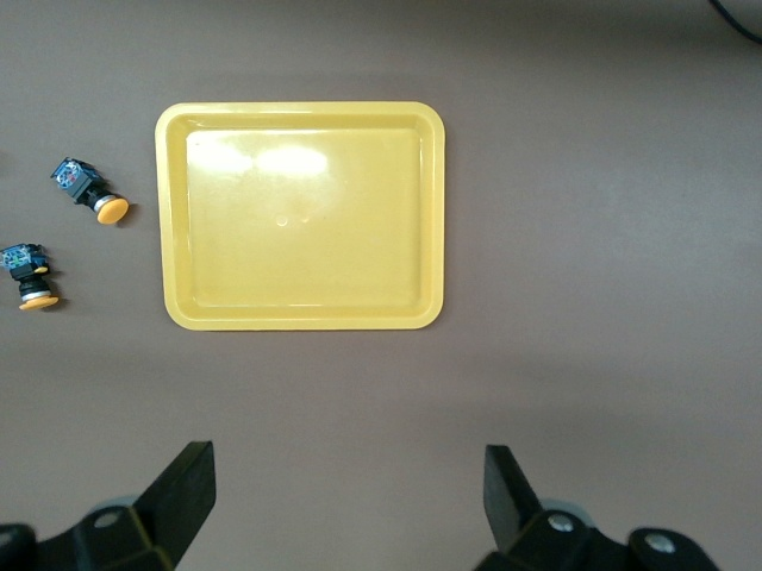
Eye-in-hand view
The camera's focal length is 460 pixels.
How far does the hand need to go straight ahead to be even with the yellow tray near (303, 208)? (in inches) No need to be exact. About 16 inches
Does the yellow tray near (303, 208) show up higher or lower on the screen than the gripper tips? Higher
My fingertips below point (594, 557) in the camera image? No
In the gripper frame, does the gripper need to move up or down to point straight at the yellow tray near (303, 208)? Up
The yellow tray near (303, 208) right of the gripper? No
